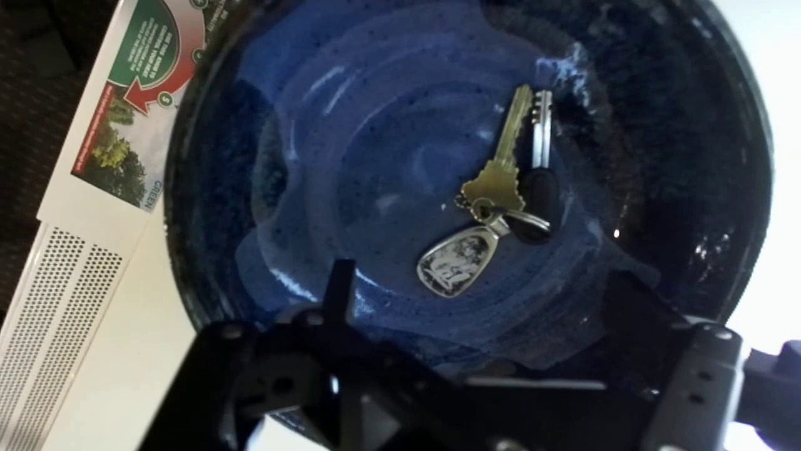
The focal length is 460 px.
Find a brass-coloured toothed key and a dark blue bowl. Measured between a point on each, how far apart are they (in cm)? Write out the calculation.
Brass-coloured toothed key: at (493, 186), depth ≈ 18.8 cm
Dark blue bowl: at (340, 116), depth ≈ 17.3 cm
Gap in the image plane ≈ 6.5 cm
Depth gap = 18.8 - 17.3 = 1.5 cm
Distance = √(gap in the image plane² + depth gap²) = √(6.5² + 1.5²) = 6.7 cm
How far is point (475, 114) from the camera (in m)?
0.18
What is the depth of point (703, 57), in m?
0.13
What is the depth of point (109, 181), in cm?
36.4
